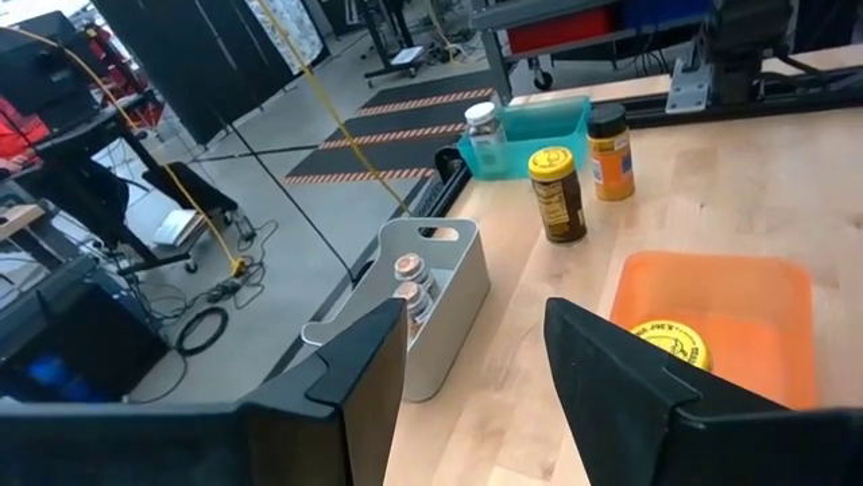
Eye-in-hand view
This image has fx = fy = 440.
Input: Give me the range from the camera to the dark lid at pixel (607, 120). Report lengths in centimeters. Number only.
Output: 49.3
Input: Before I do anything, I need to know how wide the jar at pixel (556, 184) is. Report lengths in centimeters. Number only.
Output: 4.7
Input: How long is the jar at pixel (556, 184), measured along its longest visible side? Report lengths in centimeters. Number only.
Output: 11.4
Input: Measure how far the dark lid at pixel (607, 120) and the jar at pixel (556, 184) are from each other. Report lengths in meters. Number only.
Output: 0.101
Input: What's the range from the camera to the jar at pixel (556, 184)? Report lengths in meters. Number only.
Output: 0.472
